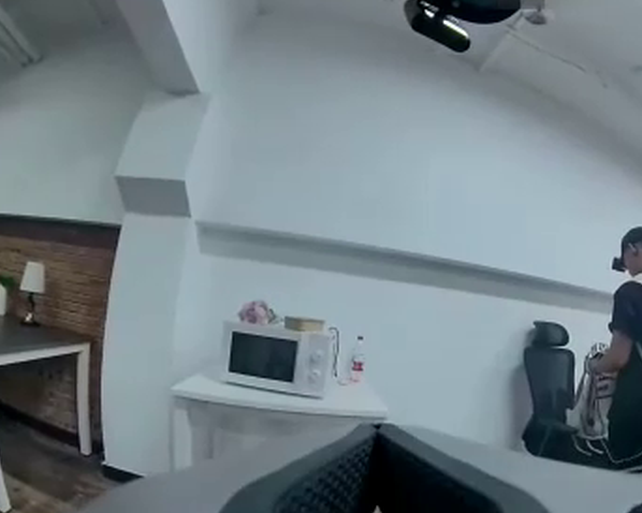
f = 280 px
- If I drew a straight line from the surface at x=111, y=246 to the surface at x=594, y=279, how long would it be? Reply in plain English.
- The actual distance between the surface at x=111, y=246 and the surface at x=594, y=279 is close to 10.8 ft.
- Estimate depth: the surface at x=605, y=321. Reply in plain English.
- From where the picture was taken, the surface at x=605, y=321 is about 5.1 ft away.
- I want to know how far the surface at x=111, y=246 is from the camera. Reply in plain English.
- Relative to the camera, the surface at x=111, y=246 sits at a depth of 5.3 ft.
- how far the surface at x=596, y=272 from the surface at x=605, y=321
Reply in plain English.
- Between the surface at x=596, y=272 and the surface at x=605, y=321, the distance is 1.7 ft.
- Report the depth value at the surface at x=594, y=279. Reply in plain English.
- Seen from the camera, the surface at x=594, y=279 lies at a depth of 4.9 ft.
